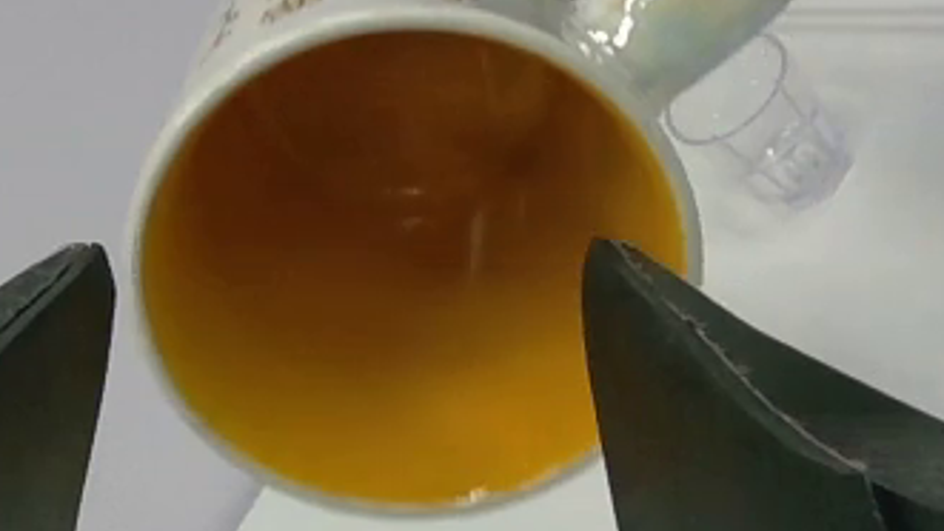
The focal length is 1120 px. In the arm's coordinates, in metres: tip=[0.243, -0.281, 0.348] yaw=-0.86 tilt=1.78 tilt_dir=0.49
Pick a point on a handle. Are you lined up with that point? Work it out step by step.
Handle: at (660, 24)
Going straight down, the gripper lands: below the image
Error right in the image ≈ 0.046 m
Error up in the image ≈ 0.035 m
Image right, in the arm's axes = (cos(yaw), sin(yaw)) = (cos(-0.86), sin(-0.86)) = (0.652, -0.758)
Image up, in the arm's axes = (-sin(yaw), cos(yaw)) = (0.758, 0.652)
Move = error right · image right + error up · image up = 0.046 · (0.652, -0.758) + 0.035 · (0.758, 0.652) = (0.057, -0.012) m
Goal = tip + move = (0.243, -0.281) + (0.057, -0.012) = (0.300, -0.293) m
Distance to move = √(0.057² + (-0.012)²) = 0.058 m
Lined up (within 0.02 m)? 0.058 ≥ 0.02, so no
